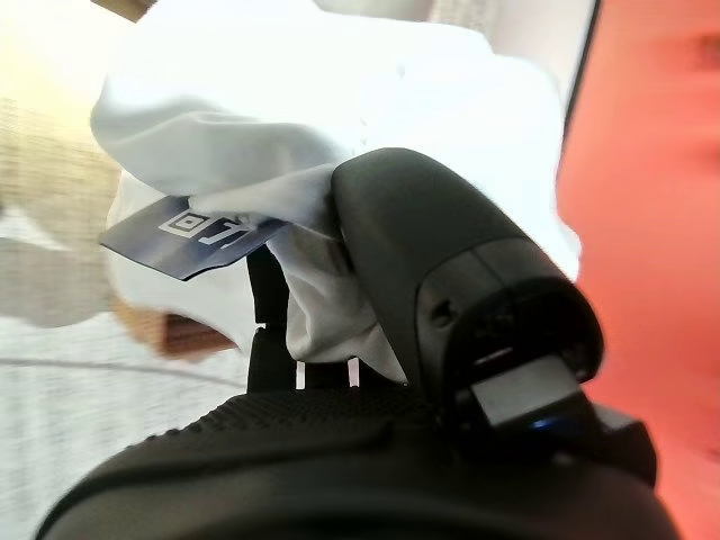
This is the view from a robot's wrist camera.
**What's the depth of the spot at pixel <541, 366> in this frame?**
Around 4.9 cm.

**How far does the spot at pixel <514, 372> sit from the spot at pixel <520, 415>?**
Around 0.6 cm.

**Camera-to-spot at pixel <520, 415> range?**
Around 4.5 cm.

**Between the spot at pixel <541, 366> and the spot at pixel <555, 389>, how far is it?**
Around 0.4 cm.

